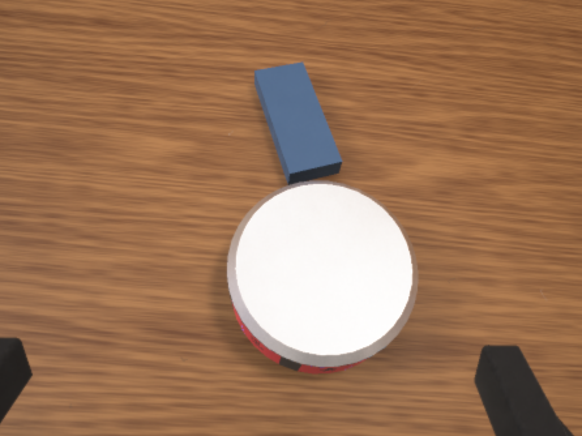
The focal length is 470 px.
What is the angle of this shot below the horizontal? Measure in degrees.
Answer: 66
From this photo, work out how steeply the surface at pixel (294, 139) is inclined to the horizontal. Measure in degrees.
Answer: 0
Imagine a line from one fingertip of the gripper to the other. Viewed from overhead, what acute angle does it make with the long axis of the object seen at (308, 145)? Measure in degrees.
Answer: 71
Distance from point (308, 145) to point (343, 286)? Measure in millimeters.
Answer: 88
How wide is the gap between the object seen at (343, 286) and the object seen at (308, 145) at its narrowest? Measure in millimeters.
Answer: 15
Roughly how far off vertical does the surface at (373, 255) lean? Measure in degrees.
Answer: 90
